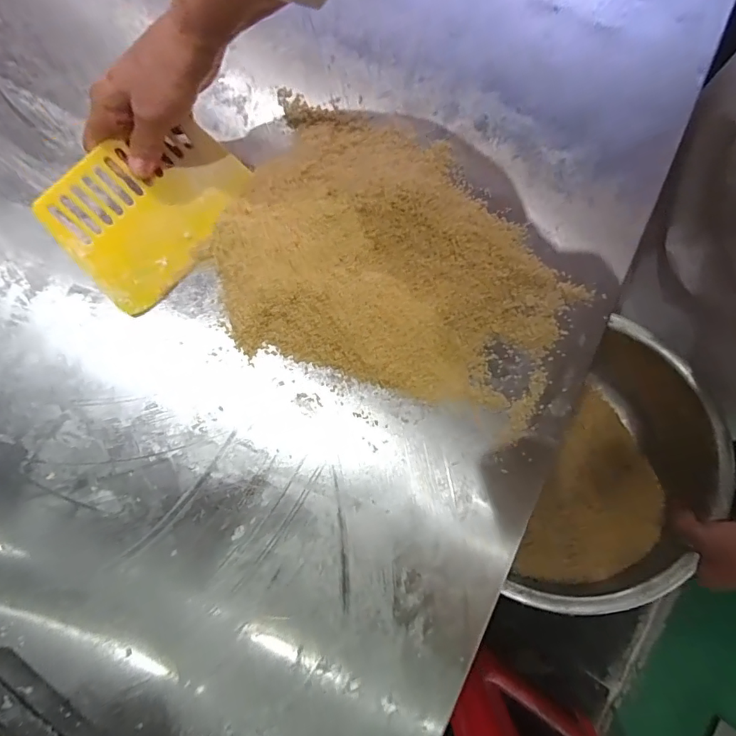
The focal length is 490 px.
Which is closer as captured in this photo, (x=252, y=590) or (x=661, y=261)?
(x=252, y=590)

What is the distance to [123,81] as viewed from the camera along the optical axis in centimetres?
36.9

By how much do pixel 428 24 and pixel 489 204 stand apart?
0.205 meters

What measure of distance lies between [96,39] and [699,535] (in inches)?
30.61

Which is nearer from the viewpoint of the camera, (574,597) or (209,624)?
(209,624)

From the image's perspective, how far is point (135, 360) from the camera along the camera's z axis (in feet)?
1.421

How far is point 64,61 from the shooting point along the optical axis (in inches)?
19.75

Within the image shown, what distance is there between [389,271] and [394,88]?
0.650ft

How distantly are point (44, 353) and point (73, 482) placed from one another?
0.117 m

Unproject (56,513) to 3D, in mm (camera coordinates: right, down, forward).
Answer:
(-259, 121, 410)

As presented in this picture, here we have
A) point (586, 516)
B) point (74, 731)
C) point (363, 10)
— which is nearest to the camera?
point (74, 731)

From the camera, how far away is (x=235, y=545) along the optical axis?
0.401 meters

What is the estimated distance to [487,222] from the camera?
17.54 inches

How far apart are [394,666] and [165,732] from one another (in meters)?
0.183

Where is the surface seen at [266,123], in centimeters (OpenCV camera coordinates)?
(-9.9, -23.9, 48.1)

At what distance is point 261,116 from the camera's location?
479 mm

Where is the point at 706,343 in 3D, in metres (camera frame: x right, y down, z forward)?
(0.398, -0.029, 0.578)

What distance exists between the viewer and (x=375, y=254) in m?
0.431

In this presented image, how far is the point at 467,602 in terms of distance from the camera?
391 mm

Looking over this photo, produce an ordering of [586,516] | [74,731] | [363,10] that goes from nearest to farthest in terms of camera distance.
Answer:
[74,731] → [363,10] → [586,516]

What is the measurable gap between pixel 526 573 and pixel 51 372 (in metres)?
0.503

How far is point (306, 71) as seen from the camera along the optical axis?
0.489 metres

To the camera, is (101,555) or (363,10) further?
(363,10)
